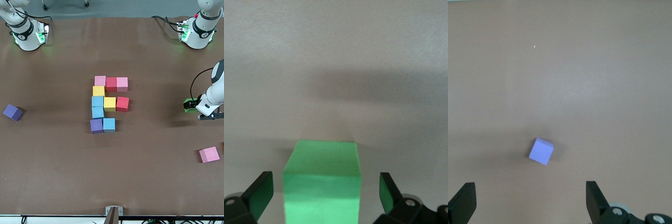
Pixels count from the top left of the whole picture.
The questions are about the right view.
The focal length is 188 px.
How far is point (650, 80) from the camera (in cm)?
62.2
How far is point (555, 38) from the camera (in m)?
0.616
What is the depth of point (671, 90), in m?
0.623
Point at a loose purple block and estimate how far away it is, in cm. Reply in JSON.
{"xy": [541, 151], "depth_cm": 58.5}
